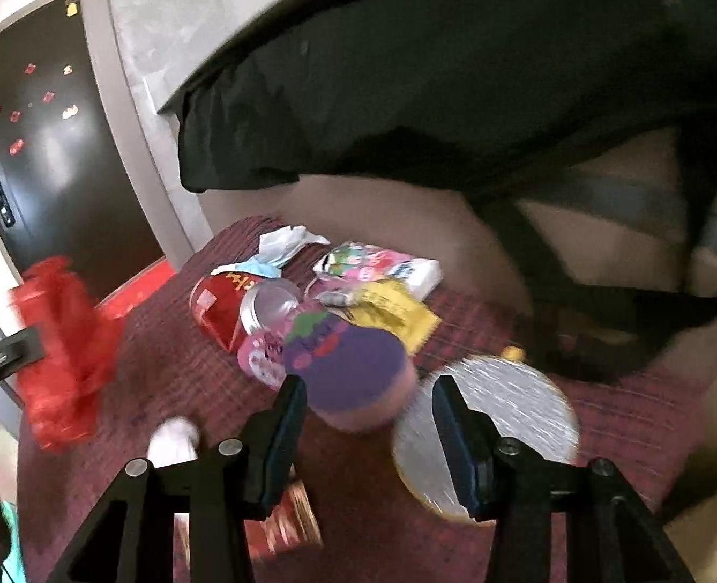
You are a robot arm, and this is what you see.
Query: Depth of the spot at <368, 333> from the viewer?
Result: 21.2 cm
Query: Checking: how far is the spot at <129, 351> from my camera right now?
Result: 33.4 cm
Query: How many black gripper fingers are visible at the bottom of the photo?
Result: Two gripper fingers.
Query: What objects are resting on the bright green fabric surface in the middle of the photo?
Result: The fabric surface on which the objects rest is dark maroon, not bright green.
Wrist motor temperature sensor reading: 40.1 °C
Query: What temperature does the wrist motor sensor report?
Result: 40.1 °C
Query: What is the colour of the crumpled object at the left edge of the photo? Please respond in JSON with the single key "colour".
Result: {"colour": "red"}
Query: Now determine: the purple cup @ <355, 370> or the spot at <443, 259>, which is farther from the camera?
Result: the spot at <443, 259>
